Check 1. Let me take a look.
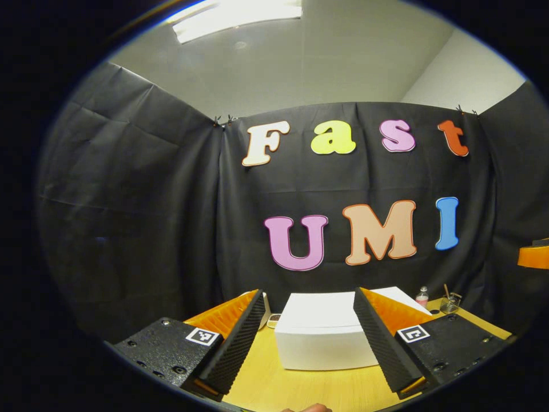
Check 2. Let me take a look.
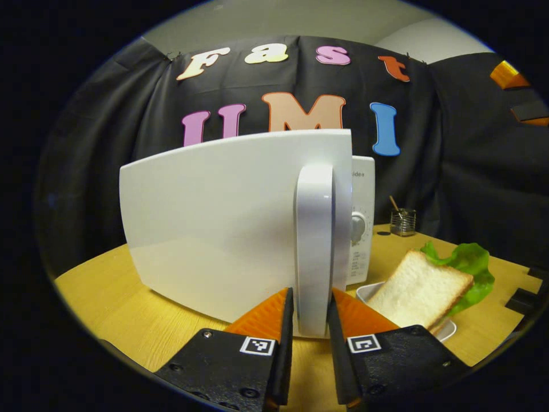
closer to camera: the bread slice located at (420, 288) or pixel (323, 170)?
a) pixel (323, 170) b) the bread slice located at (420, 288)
a
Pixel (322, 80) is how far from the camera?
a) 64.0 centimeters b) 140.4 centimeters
a
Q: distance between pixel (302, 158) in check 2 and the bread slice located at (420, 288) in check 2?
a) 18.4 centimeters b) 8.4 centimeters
a
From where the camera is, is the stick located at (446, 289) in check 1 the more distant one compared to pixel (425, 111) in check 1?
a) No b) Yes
a
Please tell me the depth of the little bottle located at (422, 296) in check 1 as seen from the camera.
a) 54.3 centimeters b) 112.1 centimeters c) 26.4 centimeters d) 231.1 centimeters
a
